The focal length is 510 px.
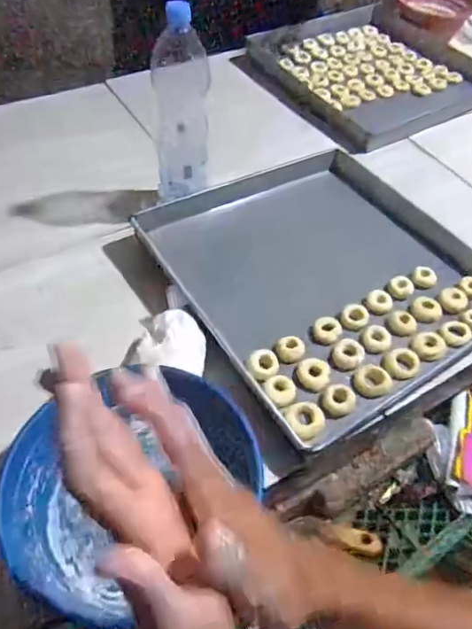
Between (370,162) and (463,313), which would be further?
(370,162)

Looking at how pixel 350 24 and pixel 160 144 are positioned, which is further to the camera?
pixel 350 24

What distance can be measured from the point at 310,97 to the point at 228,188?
38.3 centimetres

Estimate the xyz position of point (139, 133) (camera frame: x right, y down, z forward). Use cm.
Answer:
(-16.4, -30.7, 86.0)

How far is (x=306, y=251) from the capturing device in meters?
1.027

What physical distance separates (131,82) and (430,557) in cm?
85.7

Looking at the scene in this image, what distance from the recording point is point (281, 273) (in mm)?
1038

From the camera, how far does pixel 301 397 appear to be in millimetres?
685

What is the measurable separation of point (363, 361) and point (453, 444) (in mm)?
229

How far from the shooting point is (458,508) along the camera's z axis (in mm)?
768

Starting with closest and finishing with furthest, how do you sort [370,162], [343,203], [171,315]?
[171,315]
[343,203]
[370,162]

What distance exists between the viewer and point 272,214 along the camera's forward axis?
3.262 feet

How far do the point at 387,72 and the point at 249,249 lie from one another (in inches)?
25.79

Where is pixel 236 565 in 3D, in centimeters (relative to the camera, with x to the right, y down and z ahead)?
(0.1, 12.3, 25.6)

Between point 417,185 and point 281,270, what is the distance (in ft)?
1.263

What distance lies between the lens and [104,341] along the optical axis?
0.905 meters

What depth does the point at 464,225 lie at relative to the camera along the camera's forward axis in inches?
42.55

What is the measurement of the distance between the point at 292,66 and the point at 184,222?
1.932ft

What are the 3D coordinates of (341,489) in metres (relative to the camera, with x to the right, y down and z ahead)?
(0.152, 0.251, 0.742)

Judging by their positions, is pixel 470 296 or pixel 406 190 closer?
pixel 470 296

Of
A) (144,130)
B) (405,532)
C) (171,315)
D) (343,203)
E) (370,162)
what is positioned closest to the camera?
(171,315)

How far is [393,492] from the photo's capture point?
795 mm

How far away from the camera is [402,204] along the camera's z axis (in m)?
0.915
